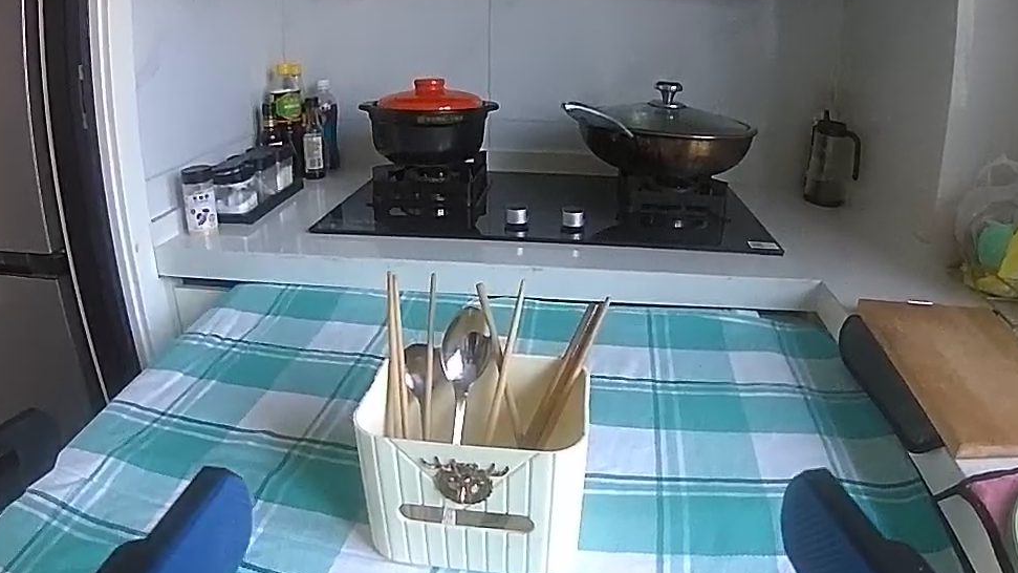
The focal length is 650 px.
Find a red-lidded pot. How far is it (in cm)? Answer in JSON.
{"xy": [429, 124], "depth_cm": 105.8}
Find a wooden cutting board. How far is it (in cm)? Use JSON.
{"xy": [988, 395], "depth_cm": 51.0}
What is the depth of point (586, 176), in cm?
133.0
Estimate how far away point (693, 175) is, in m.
1.021
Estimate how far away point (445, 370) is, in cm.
50.5
